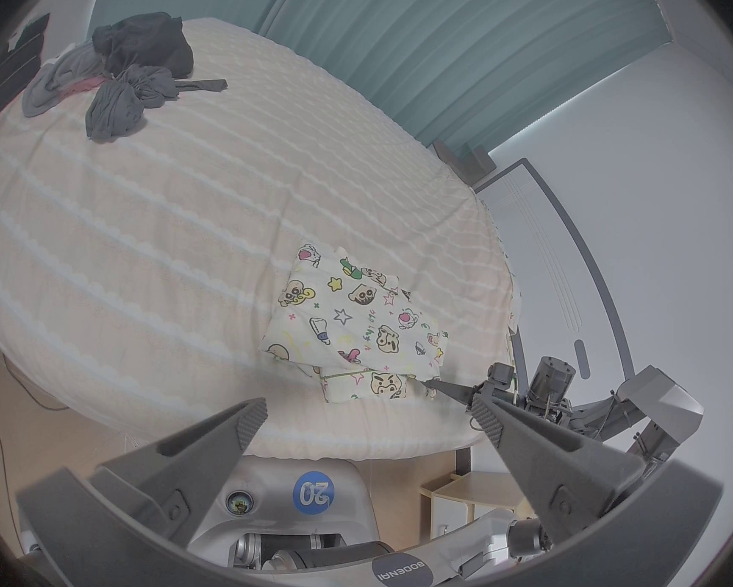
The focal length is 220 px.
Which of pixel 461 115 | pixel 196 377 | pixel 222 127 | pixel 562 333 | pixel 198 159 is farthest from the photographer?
pixel 461 115

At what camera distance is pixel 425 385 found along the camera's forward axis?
378mm

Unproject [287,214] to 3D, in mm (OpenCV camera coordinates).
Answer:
(-142, -141, 366)

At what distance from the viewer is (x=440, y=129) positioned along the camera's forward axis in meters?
1.356

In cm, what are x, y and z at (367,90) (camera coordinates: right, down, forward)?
(0.7, -129.3, 109.3)

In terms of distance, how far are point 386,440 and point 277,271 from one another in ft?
1.079

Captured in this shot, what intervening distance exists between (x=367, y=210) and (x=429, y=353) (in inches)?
14.15

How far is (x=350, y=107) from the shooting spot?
756mm

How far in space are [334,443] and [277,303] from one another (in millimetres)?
221

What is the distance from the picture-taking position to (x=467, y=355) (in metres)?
0.561

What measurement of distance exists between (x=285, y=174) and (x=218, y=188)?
0.146 metres

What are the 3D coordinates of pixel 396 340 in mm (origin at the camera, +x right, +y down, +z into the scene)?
(48, 75, 347)

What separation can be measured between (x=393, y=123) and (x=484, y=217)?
0.707 meters

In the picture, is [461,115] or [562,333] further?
[461,115]

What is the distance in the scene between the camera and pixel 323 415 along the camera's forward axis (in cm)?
28.2

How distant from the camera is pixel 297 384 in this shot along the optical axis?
0.903 feet

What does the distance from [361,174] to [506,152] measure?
142.4 cm

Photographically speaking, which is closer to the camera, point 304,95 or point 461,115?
point 304,95

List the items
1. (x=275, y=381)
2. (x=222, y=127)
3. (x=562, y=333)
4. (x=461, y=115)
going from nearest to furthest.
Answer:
(x=275, y=381) < (x=222, y=127) < (x=562, y=333) < (x=461, y=115)

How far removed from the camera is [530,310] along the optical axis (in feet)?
2.800

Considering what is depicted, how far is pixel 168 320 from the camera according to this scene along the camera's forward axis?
0.204m

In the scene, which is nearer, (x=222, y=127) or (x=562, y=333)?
(x=222, y=127)

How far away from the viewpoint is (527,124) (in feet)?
3.748
